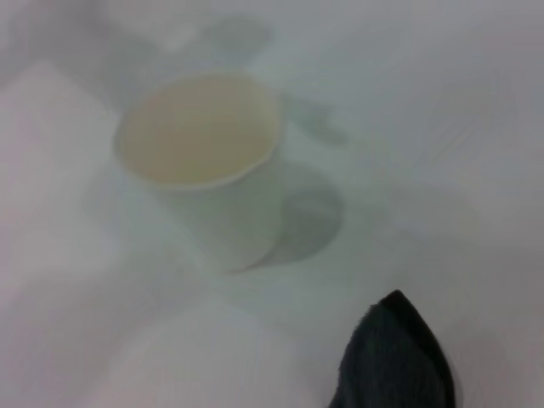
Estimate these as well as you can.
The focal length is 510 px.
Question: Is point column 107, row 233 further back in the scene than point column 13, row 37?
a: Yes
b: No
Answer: b: No

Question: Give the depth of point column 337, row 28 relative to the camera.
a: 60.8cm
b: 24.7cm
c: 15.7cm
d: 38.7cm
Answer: d: 38.7cm

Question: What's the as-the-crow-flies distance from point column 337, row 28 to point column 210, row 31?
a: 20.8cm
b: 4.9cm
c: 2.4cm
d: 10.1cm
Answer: d: 10.1cm

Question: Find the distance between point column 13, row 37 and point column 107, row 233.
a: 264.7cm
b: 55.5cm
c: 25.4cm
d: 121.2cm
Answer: c: 25.4cm

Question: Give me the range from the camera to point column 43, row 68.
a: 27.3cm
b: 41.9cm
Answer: b: 41.9cm

